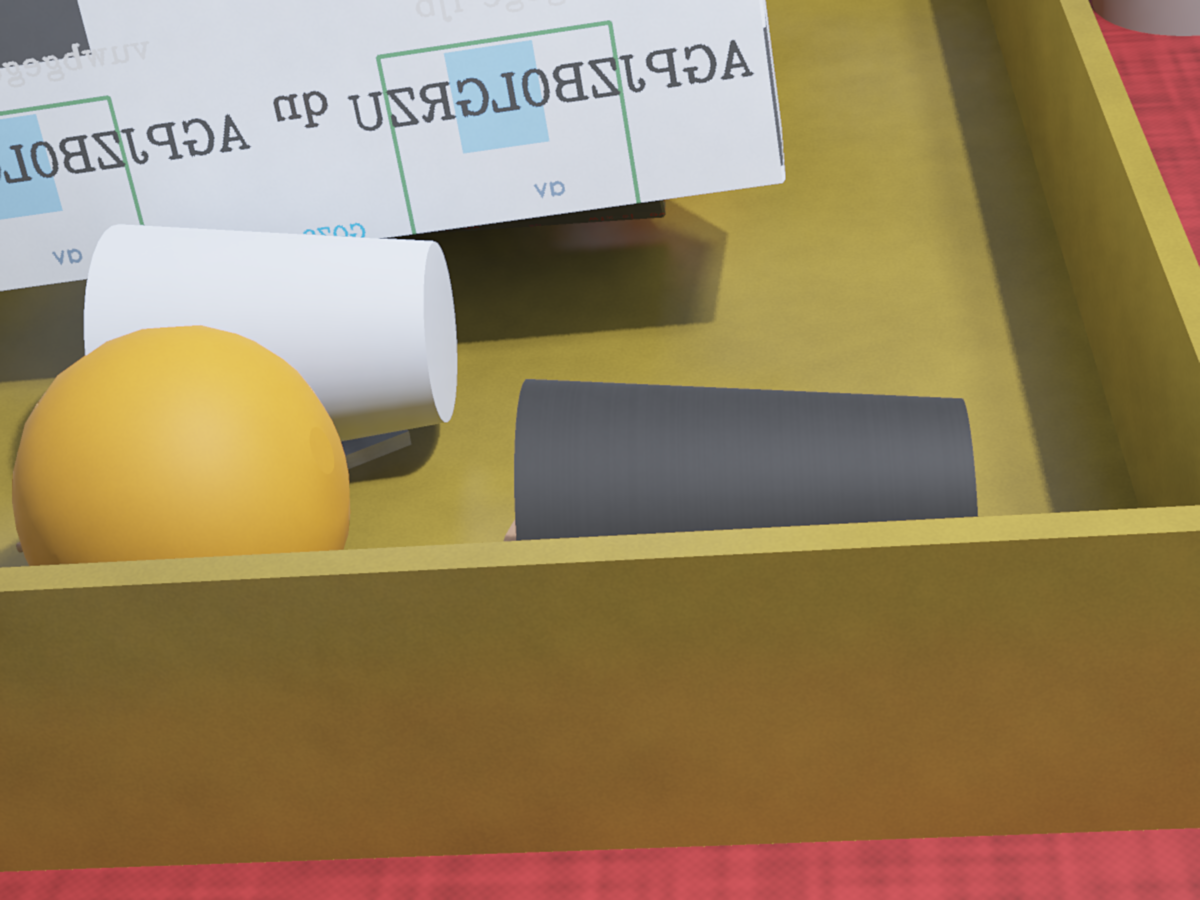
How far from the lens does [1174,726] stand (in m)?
0.383

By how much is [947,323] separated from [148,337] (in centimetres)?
23.4

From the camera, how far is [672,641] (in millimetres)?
378

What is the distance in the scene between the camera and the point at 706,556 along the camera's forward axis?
36.6 centimetres

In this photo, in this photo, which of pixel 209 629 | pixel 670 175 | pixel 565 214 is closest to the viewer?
pixel 209 629

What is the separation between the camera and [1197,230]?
1.969 feet

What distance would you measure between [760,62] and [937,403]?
0.133 meters

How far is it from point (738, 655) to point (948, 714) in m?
0.043

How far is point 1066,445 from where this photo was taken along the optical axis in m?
0.508

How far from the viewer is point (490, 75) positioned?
0.521 m

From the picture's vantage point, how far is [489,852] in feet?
1.351

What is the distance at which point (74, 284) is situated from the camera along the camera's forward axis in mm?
639

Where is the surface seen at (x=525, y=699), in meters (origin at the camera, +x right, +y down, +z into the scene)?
(-0.015, 0.049, 0.388)

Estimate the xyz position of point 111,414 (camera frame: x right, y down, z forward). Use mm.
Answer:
(-105, -8, 426)

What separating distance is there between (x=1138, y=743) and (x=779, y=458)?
91 millimetres

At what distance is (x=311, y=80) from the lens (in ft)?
1.720

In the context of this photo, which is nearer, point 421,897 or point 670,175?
point 421,897

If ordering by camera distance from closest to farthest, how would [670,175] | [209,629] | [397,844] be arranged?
[209,629] < [397,844] < [670,175]

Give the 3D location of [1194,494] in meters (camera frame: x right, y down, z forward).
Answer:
(0.125, 0.009, 0.415)

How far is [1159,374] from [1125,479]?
0.053 meters

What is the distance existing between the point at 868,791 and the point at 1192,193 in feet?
0.981

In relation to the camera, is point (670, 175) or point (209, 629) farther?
point (670, 175)

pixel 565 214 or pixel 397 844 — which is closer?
pixel 397 844
